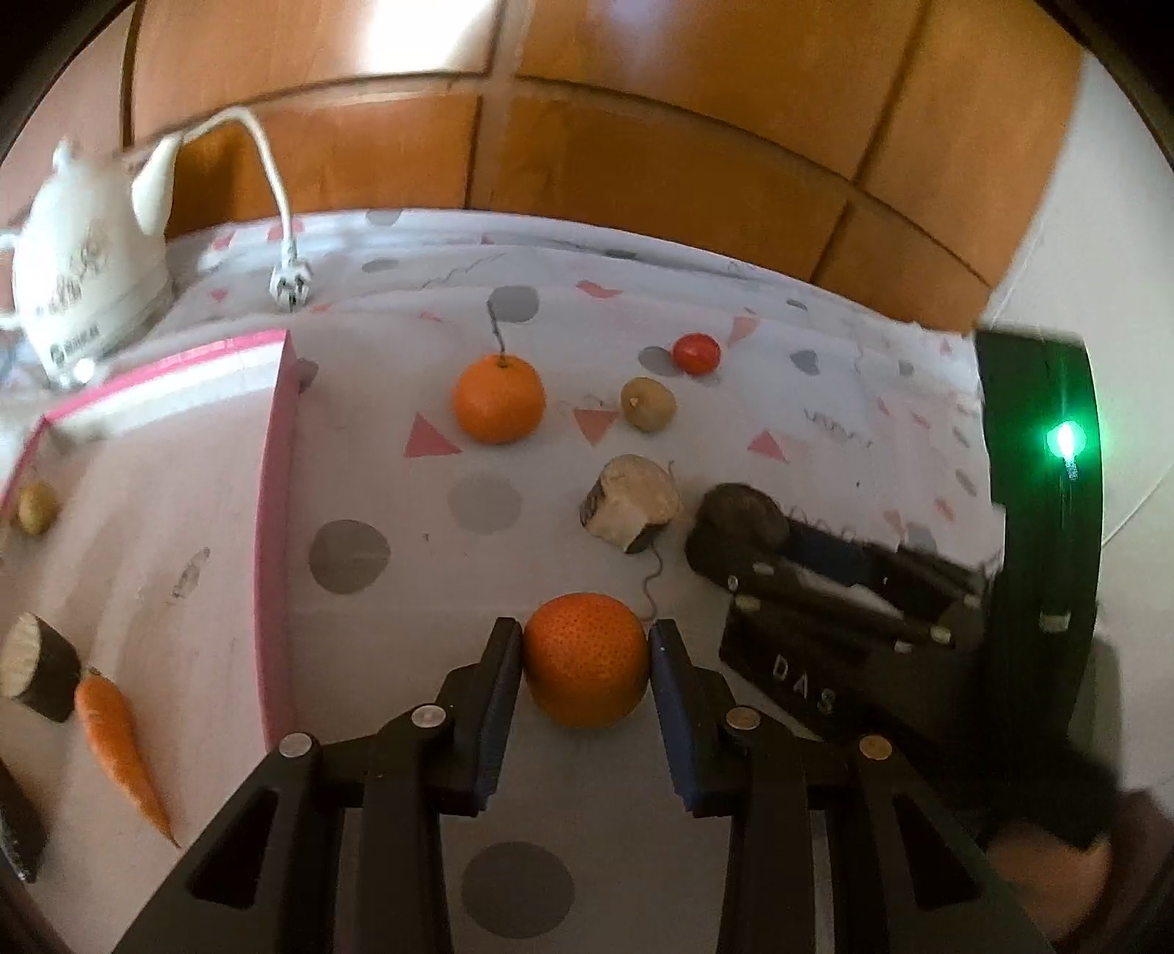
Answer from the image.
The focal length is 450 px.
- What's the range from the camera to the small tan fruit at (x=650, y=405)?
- It's 21.4 centimeters away.
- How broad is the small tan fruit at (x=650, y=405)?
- 2.9 centimeters or so.
